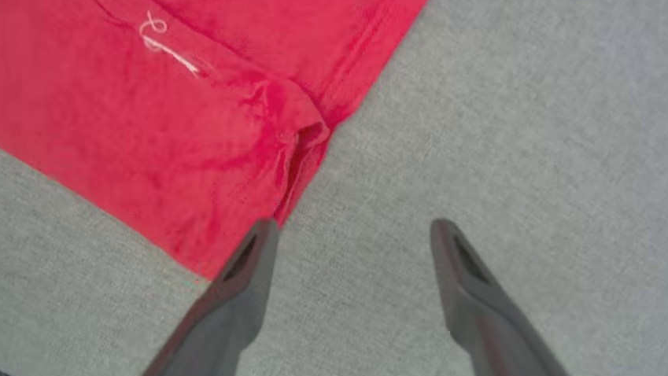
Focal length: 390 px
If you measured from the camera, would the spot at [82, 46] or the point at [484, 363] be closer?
the point at [484, 363]
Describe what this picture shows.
A red cloth with a white squiggly mark or thread on it lies partly folded on a grey textured surface, with two dark gripper fingers at the bottom of the view.
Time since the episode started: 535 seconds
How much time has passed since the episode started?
535 seconds
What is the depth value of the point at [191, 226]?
~0.179 m
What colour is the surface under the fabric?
Grey
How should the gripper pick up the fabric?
Pinch a raised fold or edge gently
